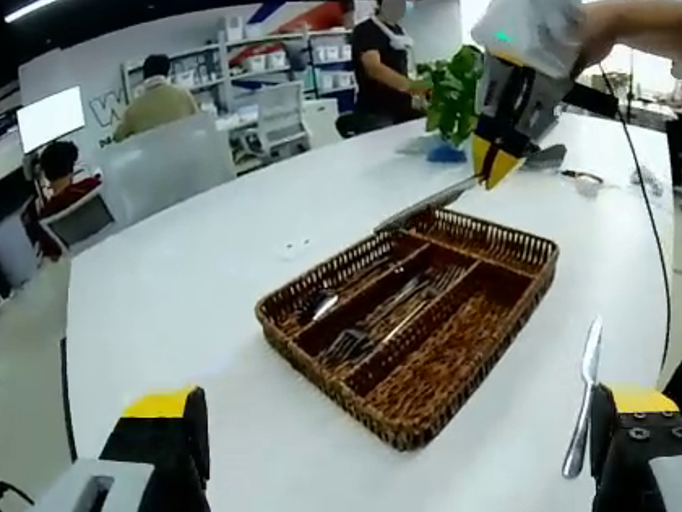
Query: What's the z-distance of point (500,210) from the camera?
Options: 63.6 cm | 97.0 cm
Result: 63.6 cm
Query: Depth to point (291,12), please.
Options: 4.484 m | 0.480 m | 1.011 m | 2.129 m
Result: 4.484 m
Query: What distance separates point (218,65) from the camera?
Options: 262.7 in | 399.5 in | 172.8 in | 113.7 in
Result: 172.8 in
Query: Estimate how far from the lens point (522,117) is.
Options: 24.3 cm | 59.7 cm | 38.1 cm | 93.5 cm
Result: 24.3 cm
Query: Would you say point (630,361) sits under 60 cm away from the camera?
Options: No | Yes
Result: Yes
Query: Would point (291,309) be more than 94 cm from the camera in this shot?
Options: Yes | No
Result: No
